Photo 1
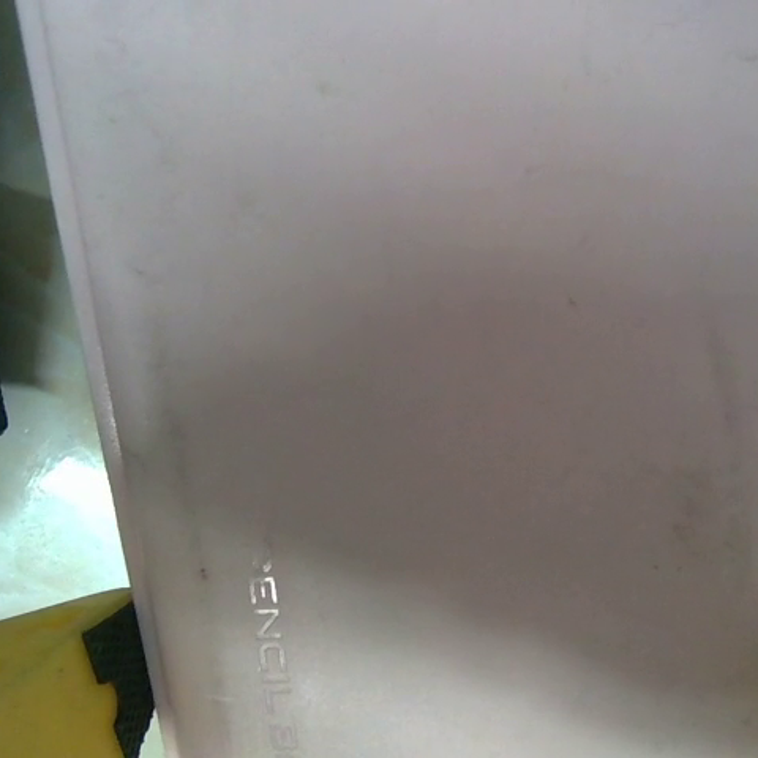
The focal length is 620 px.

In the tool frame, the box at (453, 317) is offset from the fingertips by 0.2 cm left, 4.9 cm up and 0.4 cm back.
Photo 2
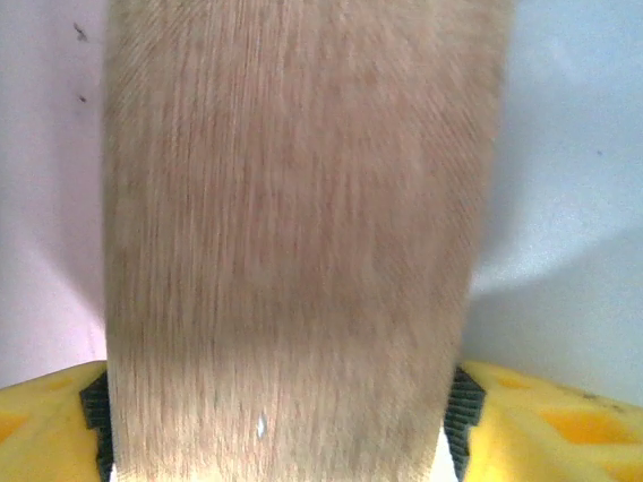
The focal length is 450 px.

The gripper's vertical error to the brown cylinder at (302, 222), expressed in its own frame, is 4.2 cm up.
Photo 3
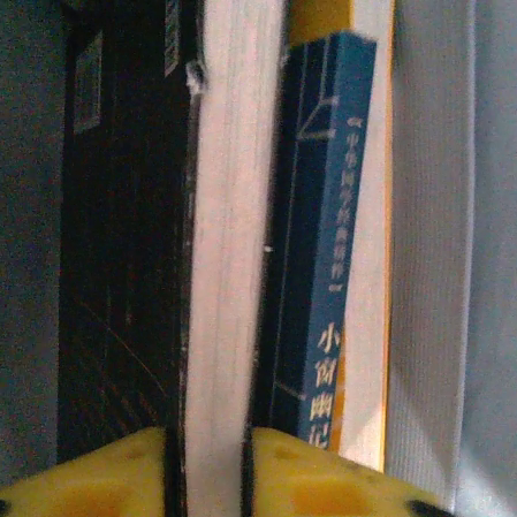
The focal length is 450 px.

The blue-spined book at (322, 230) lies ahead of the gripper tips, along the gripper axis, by 0.9 cm.
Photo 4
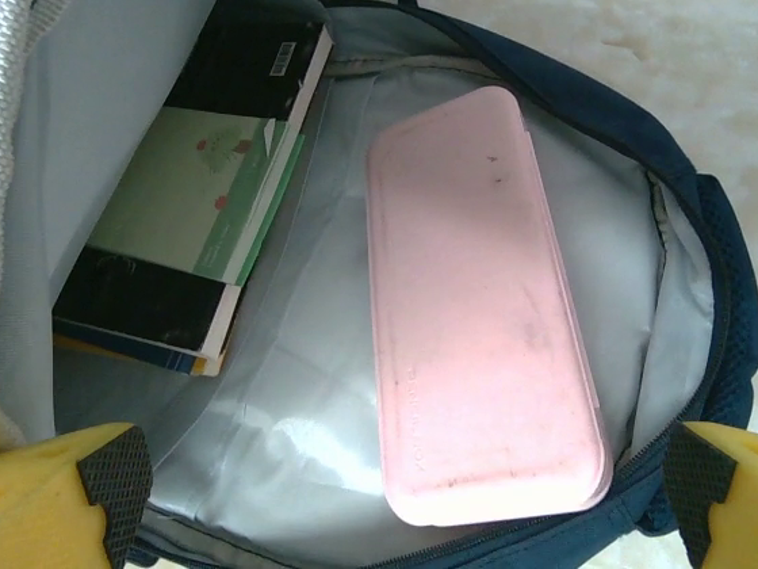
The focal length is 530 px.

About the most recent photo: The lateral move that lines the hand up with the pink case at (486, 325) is 3.5 cm right.
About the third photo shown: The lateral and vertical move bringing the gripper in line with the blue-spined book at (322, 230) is 2.0 cm right and 4.5 cm up.
